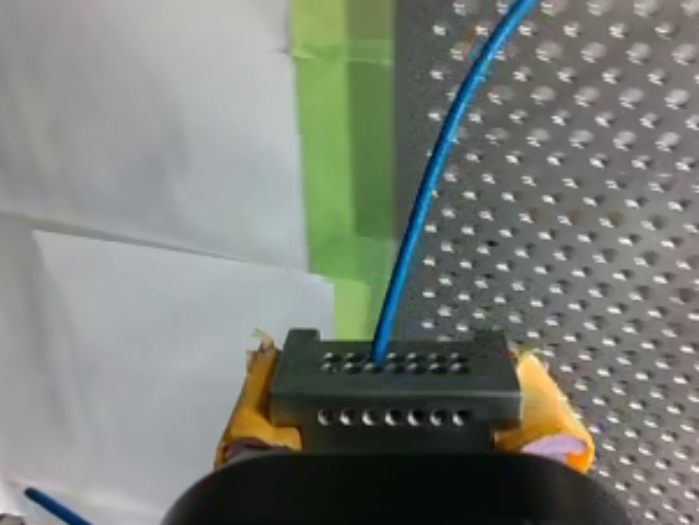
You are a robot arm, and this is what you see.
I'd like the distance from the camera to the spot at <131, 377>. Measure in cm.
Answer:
Approximately 49.1 centimetres.
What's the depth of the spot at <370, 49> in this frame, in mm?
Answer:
I'd say 344 millimetres.
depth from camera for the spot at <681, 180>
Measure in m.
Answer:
Looks like 0.332 metres.
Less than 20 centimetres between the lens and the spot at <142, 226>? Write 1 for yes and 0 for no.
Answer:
0
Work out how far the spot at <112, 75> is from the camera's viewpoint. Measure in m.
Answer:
I'd estimate 0.388 metres.
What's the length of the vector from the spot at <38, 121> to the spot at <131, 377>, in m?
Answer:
I get 0.179 metres.
